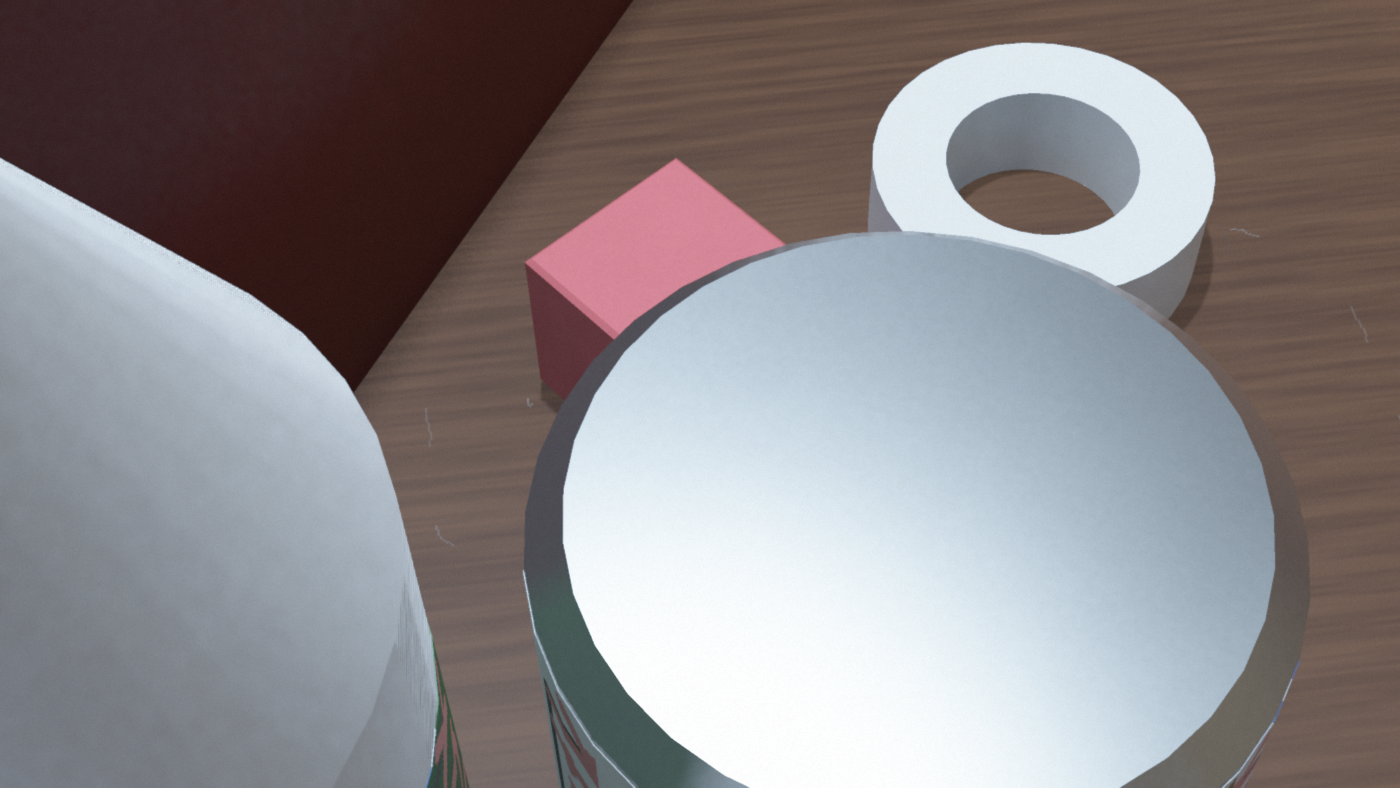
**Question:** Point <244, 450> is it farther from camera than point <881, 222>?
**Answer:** no

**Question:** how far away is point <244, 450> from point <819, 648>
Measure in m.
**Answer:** roughly 0.065 m

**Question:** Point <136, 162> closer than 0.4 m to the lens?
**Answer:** yes

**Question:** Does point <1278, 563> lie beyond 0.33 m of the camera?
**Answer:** no

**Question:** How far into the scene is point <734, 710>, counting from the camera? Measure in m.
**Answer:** roughly 0.179 m

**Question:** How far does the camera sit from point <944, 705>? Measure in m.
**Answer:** roughly 0.179 m

